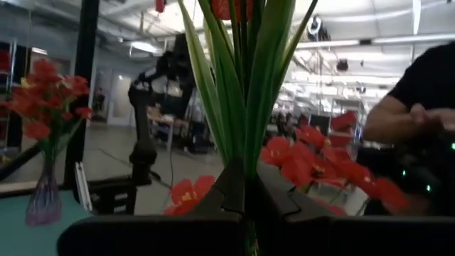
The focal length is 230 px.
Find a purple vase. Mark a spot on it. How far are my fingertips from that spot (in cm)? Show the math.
Where the fingertips would meet: at (250, 170), depth ≈ 11.0 cm
Purple vase: at (43, 213), depth ≈ 54.4 cm
Ahead = object depth - fingertip depth = 54.4 - 11.0 = 43.4 cm
Right of the fingertips ≈ -45.3 cm
Down from the fingertips ≈ 18.1 cm
Total distance = sqrt(ahead^2 + right^2 + down^2) = sqrt(43.4^2 + (-45.3)^2 + 18.1^2) = 65.3 cm
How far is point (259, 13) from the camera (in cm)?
10.0
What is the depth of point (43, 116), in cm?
47.2
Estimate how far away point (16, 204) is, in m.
0.590
